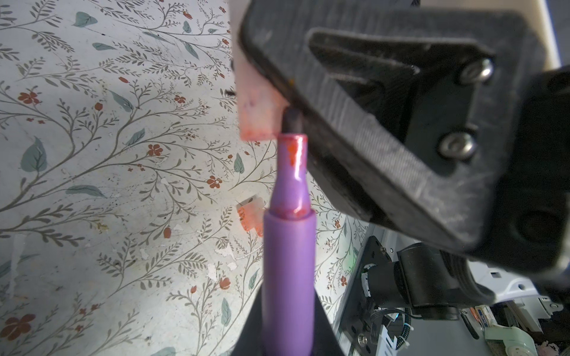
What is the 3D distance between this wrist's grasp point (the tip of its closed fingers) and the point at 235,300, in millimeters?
157

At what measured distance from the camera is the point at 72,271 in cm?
15.8

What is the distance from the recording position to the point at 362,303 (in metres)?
0.323

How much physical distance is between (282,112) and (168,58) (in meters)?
0.342

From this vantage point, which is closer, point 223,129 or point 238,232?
point 238,232

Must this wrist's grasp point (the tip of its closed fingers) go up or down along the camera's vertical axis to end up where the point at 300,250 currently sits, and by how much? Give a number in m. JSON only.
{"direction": "up", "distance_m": 0.034}

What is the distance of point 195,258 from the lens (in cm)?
21.4

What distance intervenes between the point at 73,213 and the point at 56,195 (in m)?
0.019

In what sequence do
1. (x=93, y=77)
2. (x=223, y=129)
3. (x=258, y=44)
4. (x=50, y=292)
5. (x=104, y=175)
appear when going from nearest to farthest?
1. (x=258, y=44)
2. (x=50, y=292)
3. (x=104, y=175)
4. (x=93, y=77)
5. (x=223, y=129)

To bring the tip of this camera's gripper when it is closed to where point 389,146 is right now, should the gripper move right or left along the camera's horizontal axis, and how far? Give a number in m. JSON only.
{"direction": "right", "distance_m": 0.028}

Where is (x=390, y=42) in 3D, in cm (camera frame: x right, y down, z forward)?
(2.9, -3.4, 5.4)

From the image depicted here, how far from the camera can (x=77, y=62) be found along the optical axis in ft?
0.738

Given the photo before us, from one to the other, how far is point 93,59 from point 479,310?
3.374ft

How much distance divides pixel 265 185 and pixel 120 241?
185 mm

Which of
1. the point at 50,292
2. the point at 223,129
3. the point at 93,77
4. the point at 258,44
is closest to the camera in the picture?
the point at 258,44

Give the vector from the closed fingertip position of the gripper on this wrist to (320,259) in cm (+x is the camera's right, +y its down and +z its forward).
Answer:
(5.7, 7.1, 22.7)

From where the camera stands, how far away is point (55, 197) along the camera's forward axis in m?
0.170

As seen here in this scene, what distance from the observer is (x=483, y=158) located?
54 mm

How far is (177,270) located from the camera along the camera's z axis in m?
0.200

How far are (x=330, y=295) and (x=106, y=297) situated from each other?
266mm

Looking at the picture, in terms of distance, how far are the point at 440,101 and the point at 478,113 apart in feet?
0.035

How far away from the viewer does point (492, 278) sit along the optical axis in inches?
9.26

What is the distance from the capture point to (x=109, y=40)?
25.9 centimetres

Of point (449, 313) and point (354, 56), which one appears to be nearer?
point (354, 56)

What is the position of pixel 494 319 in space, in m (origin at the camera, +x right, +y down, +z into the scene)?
(0.637, 0.405, 0.609)

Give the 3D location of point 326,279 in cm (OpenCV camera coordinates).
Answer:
(6.4, 14.7, 31.1)

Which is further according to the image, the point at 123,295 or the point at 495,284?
the point at 495,284
